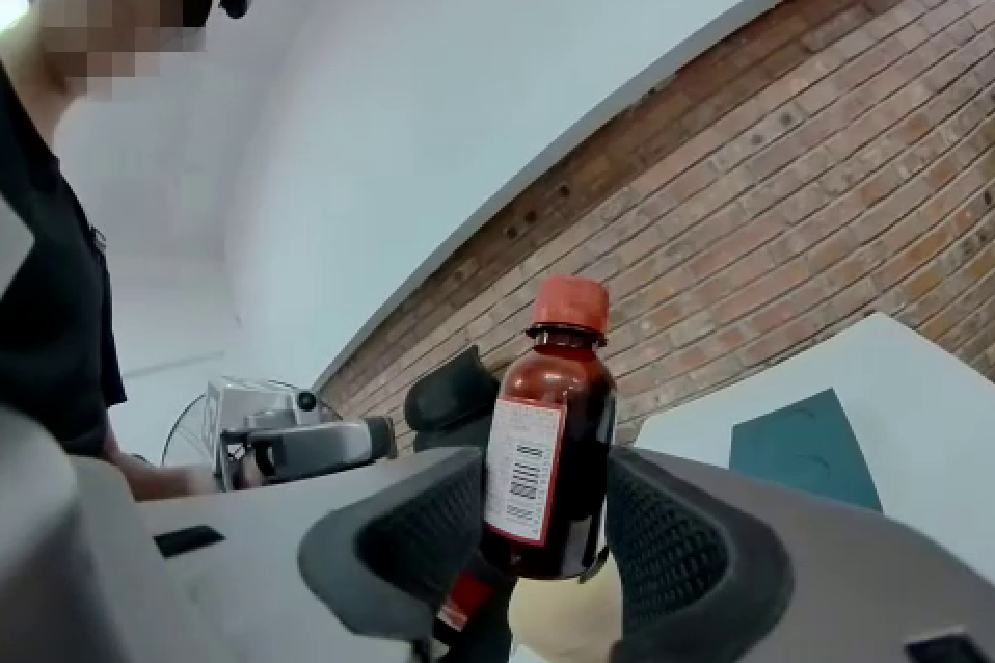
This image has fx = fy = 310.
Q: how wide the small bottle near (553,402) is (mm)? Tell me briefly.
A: That'd be about 38 mm.
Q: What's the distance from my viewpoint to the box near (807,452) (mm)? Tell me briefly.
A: Close to 269 mm.
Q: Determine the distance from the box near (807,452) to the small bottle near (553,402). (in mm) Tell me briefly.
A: It comes to 365 mm.
